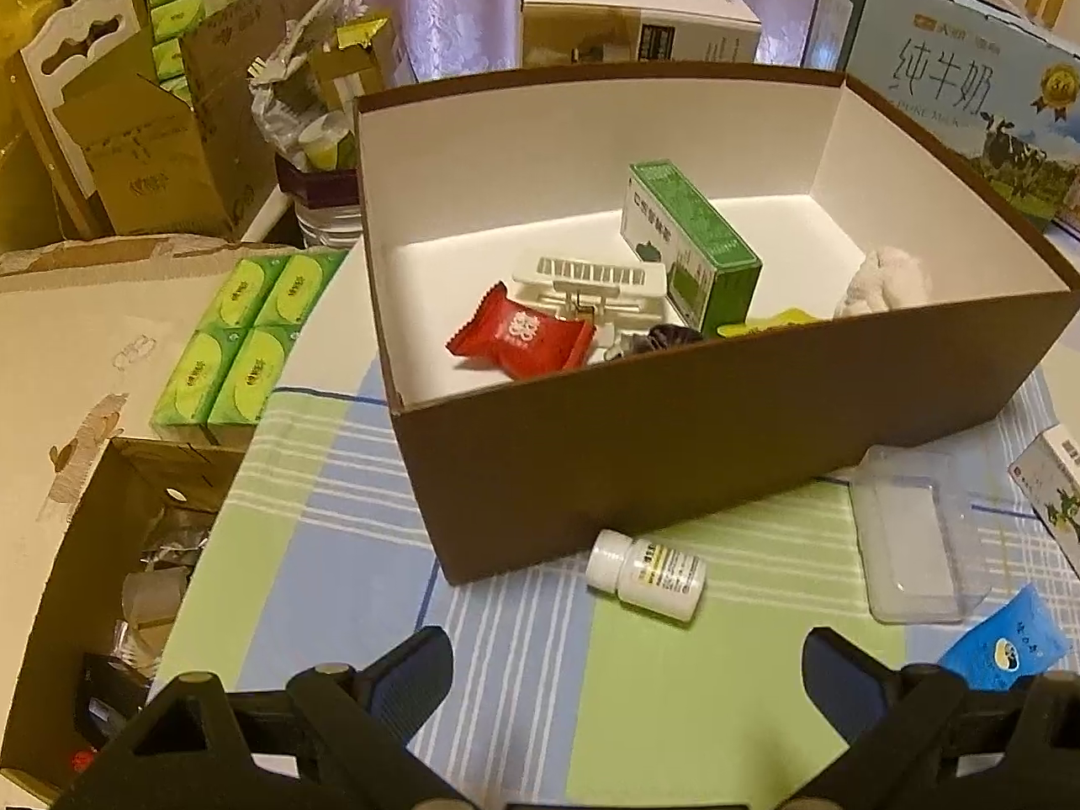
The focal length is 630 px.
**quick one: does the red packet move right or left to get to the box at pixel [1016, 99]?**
Right.

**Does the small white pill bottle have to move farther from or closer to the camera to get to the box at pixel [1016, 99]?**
Farther.

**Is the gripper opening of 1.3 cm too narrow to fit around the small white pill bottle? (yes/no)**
Yes.

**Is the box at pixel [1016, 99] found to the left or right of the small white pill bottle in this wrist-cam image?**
Right.

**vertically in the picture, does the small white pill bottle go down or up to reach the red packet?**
Up.

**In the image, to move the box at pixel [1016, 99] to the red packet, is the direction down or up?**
Down.

